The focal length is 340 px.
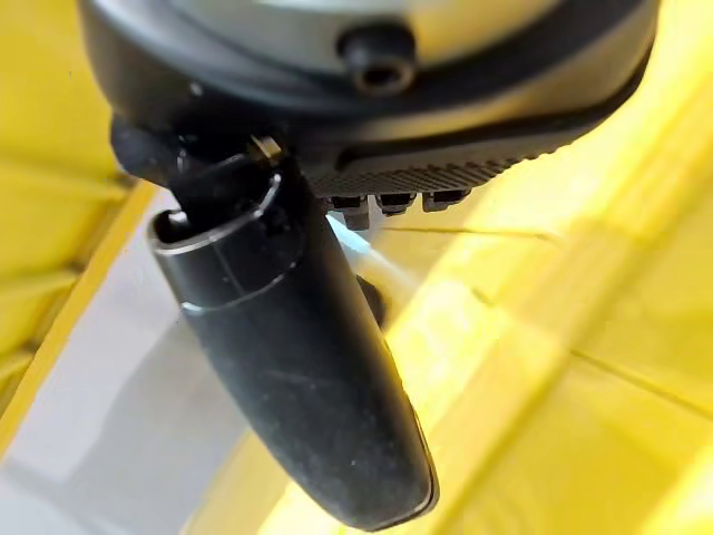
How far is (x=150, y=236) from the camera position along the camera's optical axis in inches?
2.36

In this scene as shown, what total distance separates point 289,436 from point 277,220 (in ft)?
0.154

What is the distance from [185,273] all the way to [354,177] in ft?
0.121

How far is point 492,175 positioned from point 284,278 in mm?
51

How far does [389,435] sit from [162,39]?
0.085 metres

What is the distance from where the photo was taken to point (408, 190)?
79mm

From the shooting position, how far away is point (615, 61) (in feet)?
0.162

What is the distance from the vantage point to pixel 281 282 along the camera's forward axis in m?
0.062

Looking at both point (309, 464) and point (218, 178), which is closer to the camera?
point (218, 178)

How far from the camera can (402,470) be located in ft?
0.286

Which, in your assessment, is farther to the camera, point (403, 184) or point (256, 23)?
point (403, 184)

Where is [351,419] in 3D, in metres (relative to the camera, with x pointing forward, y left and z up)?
(0.075, 0.001, -0.031)

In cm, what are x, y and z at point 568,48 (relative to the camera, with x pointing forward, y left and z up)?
(4.6, -2.9, 3.2)

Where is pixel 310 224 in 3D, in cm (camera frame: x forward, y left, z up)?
(6.2, 0.8, 1.0)

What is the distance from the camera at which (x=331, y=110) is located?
0.050 metres

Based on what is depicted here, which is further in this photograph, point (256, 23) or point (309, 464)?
point (309, 464)

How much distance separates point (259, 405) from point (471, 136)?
6.5cm

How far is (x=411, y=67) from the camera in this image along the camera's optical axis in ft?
0.149

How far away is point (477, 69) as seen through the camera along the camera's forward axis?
47 millimetres

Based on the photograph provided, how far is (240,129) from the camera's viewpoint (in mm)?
54

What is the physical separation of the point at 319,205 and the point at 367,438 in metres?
0.054
